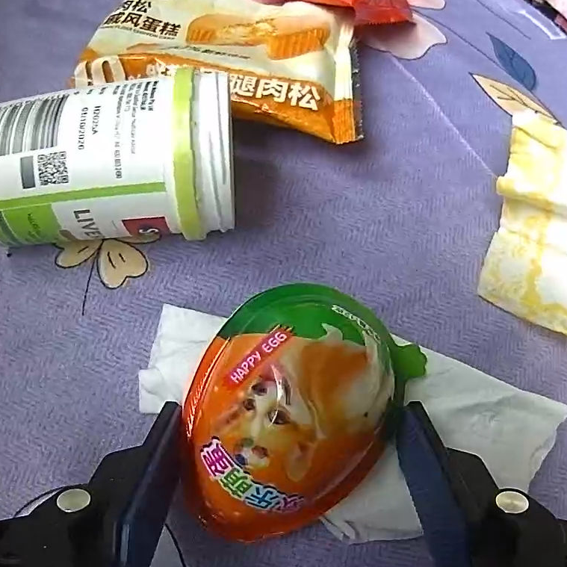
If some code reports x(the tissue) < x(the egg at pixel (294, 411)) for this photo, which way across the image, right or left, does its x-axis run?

left

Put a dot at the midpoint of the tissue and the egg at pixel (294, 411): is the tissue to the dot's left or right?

right

